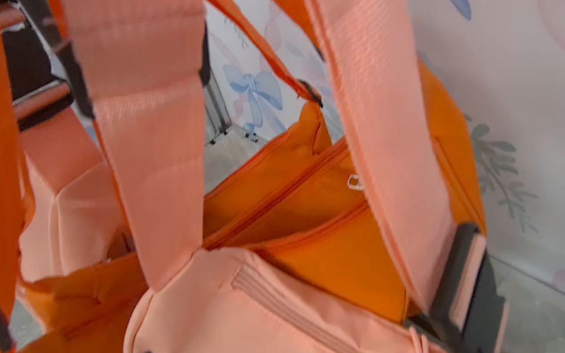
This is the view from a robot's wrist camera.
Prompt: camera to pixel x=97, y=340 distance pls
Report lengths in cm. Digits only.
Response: 25.6

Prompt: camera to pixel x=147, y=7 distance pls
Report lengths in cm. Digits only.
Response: 12.0

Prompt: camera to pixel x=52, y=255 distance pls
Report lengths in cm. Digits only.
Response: 30.1

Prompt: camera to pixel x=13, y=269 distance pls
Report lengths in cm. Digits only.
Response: 18.8

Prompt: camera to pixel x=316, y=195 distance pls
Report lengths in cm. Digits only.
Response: 32.1

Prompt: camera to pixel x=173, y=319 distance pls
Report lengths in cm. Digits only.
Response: 26.2

